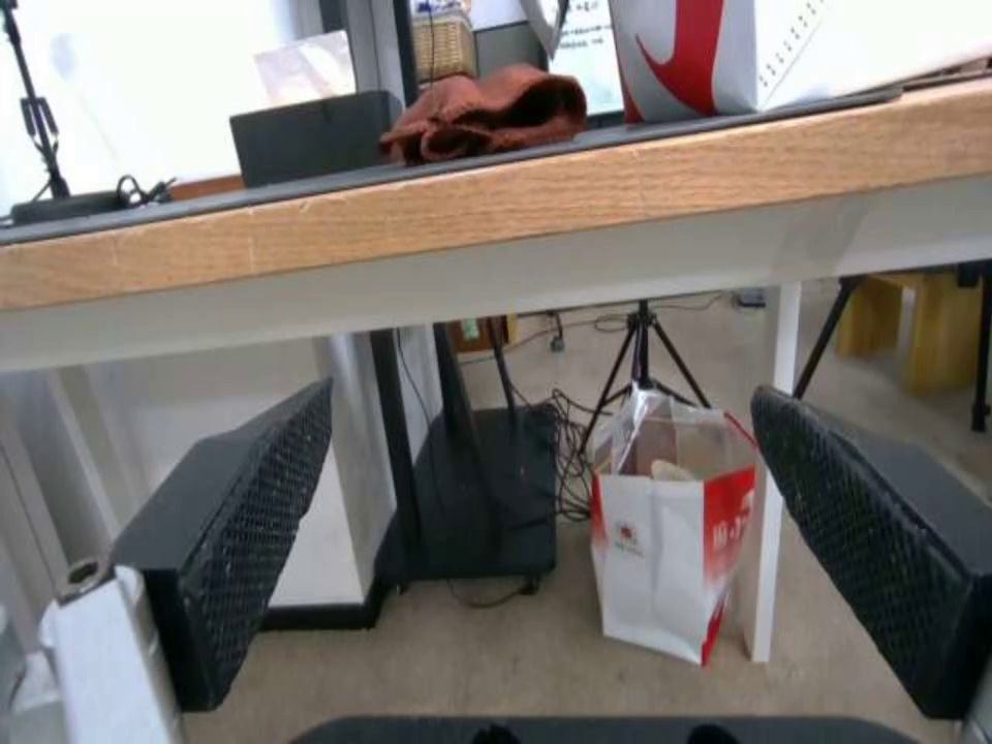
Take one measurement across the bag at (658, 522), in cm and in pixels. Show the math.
Physical size: about 27.3 cm
Opposite edges: (592, 503), (740, 546)
Size in pixels = sqrt((740 - 592)^2 + (546 - 503)^2) = 154 px
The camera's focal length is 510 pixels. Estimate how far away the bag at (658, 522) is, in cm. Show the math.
Distance = focal length * physical size / size in pixels = 510 * 27.3 / 154 = 90.4 cm
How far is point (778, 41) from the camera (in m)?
0.245
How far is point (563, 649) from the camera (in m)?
1.002
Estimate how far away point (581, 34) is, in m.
2.208
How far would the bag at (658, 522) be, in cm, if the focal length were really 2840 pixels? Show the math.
Distance = focal length * physical size / size in pixels = 2840 * 27.3 / 154 = 503.5 cm
